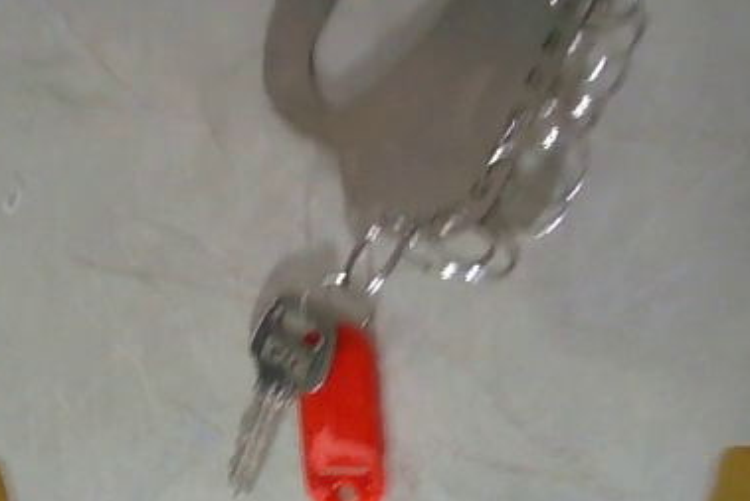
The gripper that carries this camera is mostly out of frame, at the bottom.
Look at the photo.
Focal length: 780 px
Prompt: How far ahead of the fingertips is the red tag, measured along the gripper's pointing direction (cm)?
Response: Approximately 8.1 centimetres

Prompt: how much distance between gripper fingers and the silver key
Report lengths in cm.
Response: Approximately 11.2 centimetres

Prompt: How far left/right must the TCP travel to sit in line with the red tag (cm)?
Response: Left 0.2 centimetres

